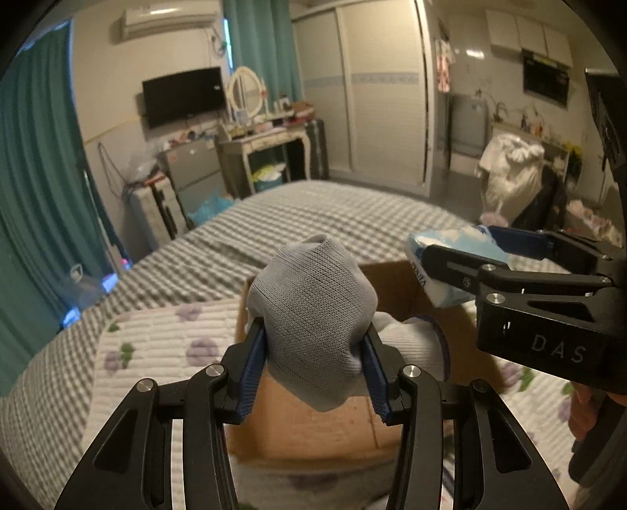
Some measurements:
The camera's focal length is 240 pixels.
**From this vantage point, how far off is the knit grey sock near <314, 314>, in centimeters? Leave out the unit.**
10.1

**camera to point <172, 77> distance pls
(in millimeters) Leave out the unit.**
1252

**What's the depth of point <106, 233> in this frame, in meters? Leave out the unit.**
1.369

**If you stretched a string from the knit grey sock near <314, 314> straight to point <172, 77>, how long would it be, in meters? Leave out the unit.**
2.185

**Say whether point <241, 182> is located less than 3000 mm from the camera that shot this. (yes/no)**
Yes

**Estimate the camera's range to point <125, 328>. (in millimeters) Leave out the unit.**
297

